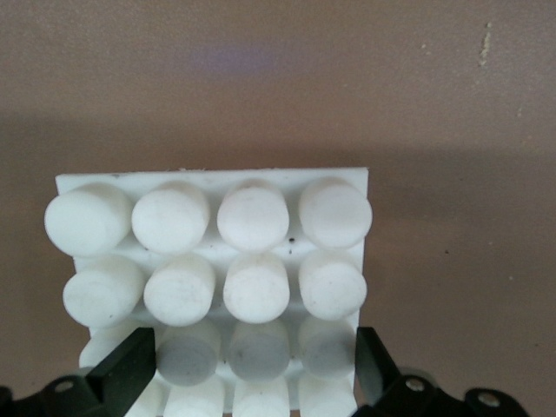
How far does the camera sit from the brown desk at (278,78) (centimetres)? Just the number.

13.2

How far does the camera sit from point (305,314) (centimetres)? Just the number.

15.0

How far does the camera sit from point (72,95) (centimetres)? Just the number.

13.0

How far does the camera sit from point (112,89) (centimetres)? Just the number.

13.0

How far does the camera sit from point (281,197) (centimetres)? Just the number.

12.8

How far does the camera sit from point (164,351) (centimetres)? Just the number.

14.0

